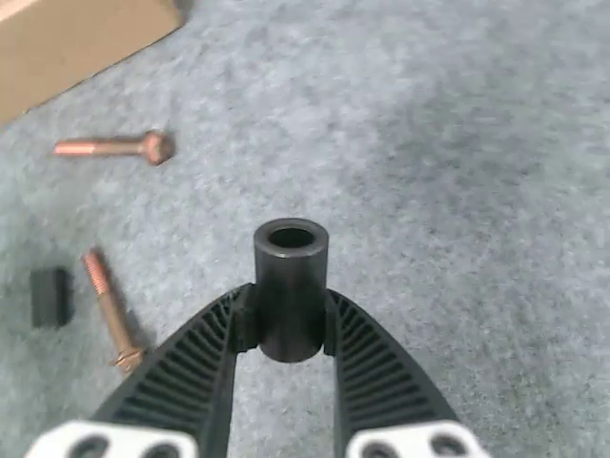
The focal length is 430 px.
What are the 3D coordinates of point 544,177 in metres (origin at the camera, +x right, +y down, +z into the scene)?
(0.123, -0.027, 0.230)

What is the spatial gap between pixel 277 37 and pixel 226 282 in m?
0.148

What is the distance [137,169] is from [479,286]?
21.0cm

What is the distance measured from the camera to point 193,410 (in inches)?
3.29

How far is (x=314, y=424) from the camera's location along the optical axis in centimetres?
23.5

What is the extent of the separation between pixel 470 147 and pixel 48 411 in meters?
0.291

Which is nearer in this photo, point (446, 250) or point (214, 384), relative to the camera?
point (214, 384)

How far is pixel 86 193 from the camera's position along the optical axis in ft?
0.875

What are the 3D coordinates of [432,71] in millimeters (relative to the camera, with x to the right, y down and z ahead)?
(66, -89, 243)

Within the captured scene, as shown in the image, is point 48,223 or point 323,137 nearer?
point 323,137

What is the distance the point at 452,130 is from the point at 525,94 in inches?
1.68

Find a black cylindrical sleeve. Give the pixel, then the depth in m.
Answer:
[291, 259], 0.109 m

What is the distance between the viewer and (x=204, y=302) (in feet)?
0.822

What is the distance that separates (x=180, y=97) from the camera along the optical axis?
26.3cm

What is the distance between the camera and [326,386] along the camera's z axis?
0.236 metres

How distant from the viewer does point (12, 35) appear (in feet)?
0.703

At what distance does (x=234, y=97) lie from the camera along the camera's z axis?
10.16 inches
